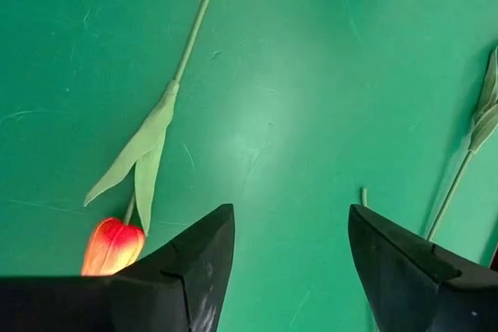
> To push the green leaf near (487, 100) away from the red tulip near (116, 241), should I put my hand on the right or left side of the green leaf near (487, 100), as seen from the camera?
left
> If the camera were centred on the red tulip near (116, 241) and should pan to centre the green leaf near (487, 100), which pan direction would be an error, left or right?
left
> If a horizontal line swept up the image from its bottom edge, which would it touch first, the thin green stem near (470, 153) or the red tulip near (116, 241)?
the red tulip
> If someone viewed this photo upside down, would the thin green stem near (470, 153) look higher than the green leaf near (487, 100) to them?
yes
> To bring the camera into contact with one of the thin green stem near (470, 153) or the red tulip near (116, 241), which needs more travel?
the thin green stem
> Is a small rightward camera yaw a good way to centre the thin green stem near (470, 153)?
yes
